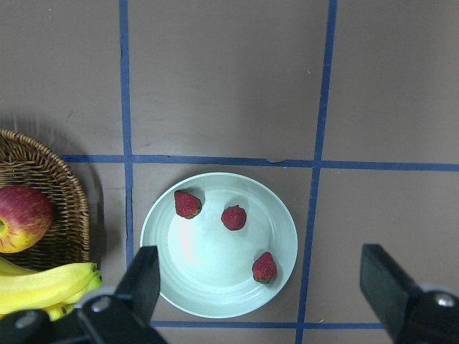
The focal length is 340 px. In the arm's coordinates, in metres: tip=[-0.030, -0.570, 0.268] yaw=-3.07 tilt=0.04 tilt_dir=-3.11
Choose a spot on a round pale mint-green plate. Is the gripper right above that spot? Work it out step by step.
Round pale mint-green plate: at (206, 259)
Spot straight below the gripper: (239, 157)
Error right in the image ≈ -0.047 m
Error up in the image ≈ -0.136 m
Image right, in the arm's axes = (cos(yaw), sin(yaw)) = (cos(-3.07), sin(-3.07)) = (-0.997, -0.072)
Image up, in the arm's axes = (-sin(yaw), cos(yaw)) = (0.072, -0.997)
Move = error right × image right + error up × image up = -0.047 × (-0.997, -0.072) + (-0.136) × (0.072, -0.997) = (0.037, 0.139) m
Goal = tip + move = (-0.030, -0.570) + (0.037, 0.139) = (0.007, -0.431) m
Length of the move = √(0.037² + 0.139²) = 0.144 m
Lined up (within 0.02 m)? 0.144 ≥ 0.02, so no
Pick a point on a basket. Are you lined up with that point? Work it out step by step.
Basket: at (29, 164)
Spot straight below the gripper: (239, 157)
Error right in the image ≈ -0.259 m
Error up in the image ≈ -0.001 m
Image right, in the arm's axes = (cos(yaw), sin(yaw)) = (cos(-3.07), sin(-3.07)) = (-0.997, -0.072)
Image up, in the arm's axes = (-sin(yaw), cos(yaw)) = (0.072, -0.997)
Move = error right × image right + error up × image up = -0.259 × (-0.997, -0.072) + (-0.001) × (0.072, -0.997) = (0.258, 0.020) m
Goal = tip + move = (-0.030, -0.570) + (0.258, 0.020) = (0.228, -0.550) m
Length of the move = √(0.258² + 0.020²) = 0.259 m
Lined up (within 0.02 m)? 0.259 ≥ 0.02, so no
